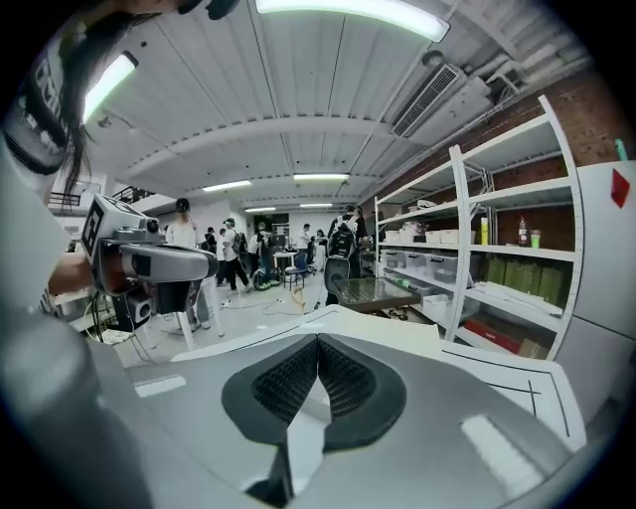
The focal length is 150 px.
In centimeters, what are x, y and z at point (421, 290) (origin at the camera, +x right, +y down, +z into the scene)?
(134.8, 43.0, 168.9)

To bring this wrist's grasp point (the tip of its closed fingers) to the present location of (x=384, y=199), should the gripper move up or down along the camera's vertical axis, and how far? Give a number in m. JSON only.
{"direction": "up", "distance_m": 1.216}

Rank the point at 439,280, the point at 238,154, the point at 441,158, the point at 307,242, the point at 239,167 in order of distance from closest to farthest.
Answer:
the point at 439,280 < the point at 441,158 < the point at 238,154 < the point at 239,167 < the point at 307,242

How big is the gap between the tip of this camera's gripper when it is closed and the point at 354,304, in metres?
0.937

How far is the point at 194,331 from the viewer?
1.540 meters

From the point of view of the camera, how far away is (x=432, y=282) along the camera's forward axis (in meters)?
1.549

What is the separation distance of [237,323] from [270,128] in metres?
2.827

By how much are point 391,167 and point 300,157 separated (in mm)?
2324

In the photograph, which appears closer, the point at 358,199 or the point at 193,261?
the point at 193,261

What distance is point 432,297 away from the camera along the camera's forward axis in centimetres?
155.9

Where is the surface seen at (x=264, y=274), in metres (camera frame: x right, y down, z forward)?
(-1.310, 0.433, 3.597)

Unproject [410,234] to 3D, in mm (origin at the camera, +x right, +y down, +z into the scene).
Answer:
(1396, -350, 2018)

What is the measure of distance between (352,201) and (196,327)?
557.9 cm

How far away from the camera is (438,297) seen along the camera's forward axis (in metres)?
1.556

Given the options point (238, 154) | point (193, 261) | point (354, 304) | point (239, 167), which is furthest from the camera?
point (239, 167)

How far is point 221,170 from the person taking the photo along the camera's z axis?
2953mm

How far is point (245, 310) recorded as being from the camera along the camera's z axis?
7.423ft

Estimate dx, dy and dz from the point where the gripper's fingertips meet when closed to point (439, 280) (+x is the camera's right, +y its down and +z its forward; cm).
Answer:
(143.5, 22.0, 135.3)

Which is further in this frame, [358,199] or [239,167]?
[358,199]

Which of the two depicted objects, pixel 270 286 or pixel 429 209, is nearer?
pixel 429 209

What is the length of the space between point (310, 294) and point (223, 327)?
1835mm

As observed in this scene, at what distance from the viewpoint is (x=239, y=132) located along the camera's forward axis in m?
1.681

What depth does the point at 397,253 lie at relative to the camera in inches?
92.44

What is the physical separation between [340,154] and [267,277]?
132.13 inches

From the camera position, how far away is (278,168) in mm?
3345

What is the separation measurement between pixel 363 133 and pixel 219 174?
11.309ft

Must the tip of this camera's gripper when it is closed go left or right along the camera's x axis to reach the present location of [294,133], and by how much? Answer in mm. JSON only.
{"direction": "left", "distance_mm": 390}
